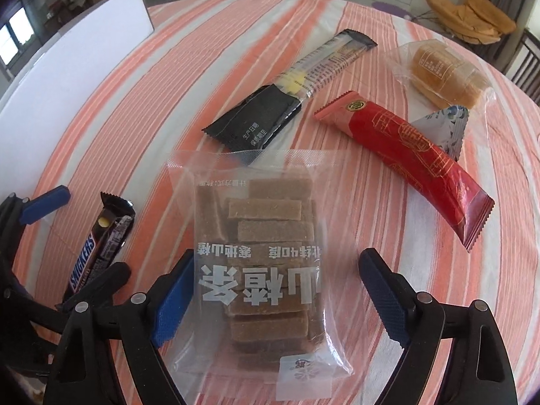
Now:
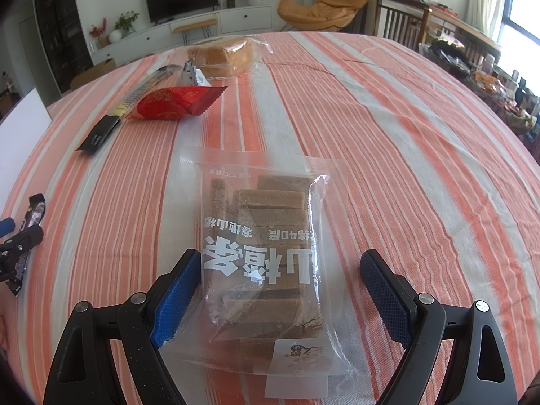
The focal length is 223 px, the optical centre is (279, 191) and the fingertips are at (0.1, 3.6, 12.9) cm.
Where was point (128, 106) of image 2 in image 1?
[312, 83]
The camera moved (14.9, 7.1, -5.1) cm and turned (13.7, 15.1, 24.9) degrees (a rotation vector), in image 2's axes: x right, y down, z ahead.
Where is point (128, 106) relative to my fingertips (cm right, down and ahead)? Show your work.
Match in image 1: (312, 83)
Lens distortion: too large to triangulate
Depth by eye ≈ 22.0 cm
Right of the camera ≈ -19.1 cm
Down from the camera ≈ -10.8 cm
Offset = (right, down, depth) - fingertips = (-19.1, -10.8, 22.0) - (0.1, 3.6, 12.9) = (-19.2, -14.4, 9.1) cm
Between the fingers? no
